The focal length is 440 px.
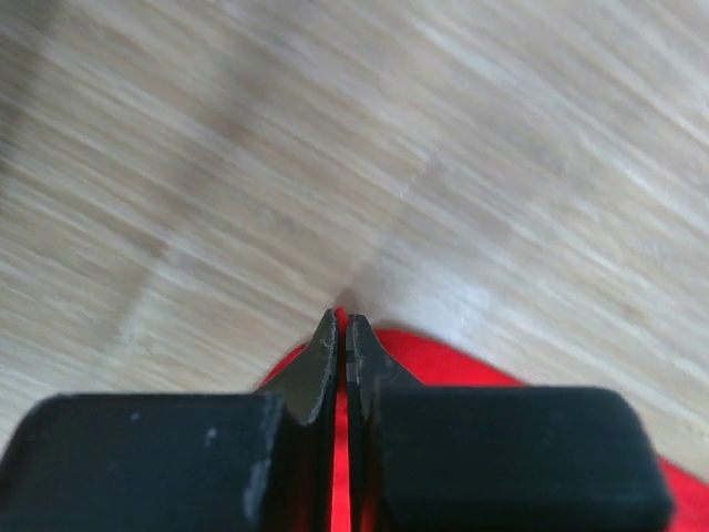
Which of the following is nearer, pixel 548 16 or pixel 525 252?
pixel 548 16

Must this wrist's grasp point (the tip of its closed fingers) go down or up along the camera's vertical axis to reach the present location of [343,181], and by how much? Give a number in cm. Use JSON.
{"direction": "up", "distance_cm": 4.6}

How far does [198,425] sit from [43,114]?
0.138 meters

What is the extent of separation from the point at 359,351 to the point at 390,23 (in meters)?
0.095

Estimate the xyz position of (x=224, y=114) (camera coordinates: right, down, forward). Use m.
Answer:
(-0.040, -0.047, 0.131)

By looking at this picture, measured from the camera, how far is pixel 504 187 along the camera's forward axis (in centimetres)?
14.3

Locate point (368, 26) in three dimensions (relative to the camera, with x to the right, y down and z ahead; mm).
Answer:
(4, -71, 127)

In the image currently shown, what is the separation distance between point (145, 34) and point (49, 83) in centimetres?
3.2

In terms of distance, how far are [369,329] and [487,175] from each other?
64 millimetres

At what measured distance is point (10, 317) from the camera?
145 mm

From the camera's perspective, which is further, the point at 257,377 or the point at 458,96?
the point at 257,377

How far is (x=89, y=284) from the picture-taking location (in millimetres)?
144

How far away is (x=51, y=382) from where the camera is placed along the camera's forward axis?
15.3cm

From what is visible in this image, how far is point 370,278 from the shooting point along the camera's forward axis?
5.88 inches

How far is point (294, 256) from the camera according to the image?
0.146 m

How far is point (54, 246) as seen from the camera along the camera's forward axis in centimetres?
13.9

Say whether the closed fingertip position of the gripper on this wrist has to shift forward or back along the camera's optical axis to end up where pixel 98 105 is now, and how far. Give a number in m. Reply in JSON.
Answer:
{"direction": "back", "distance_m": 0.021}

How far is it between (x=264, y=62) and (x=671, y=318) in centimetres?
16.9

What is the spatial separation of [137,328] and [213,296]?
0.029m

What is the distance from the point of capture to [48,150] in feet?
0.430

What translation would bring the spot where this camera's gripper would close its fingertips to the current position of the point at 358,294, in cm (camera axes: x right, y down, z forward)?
(0.4, -0.9, 0.2)

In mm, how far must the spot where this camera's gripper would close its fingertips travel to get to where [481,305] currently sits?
49

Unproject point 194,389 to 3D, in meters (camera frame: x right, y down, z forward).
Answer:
(-0.059, 0.044, 0.157)

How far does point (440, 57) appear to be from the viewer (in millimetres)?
131
